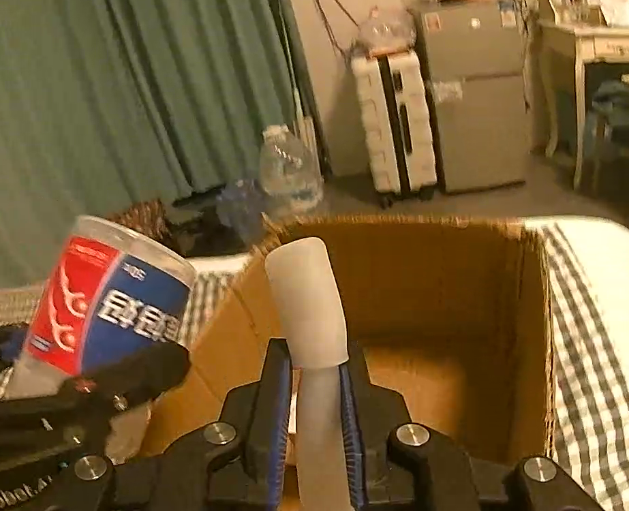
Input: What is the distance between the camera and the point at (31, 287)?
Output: roughly 683 mm
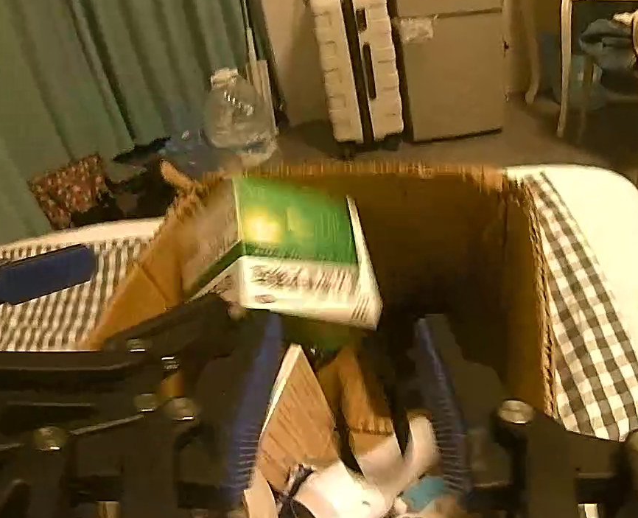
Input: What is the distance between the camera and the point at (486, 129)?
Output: roughly 1672 mm
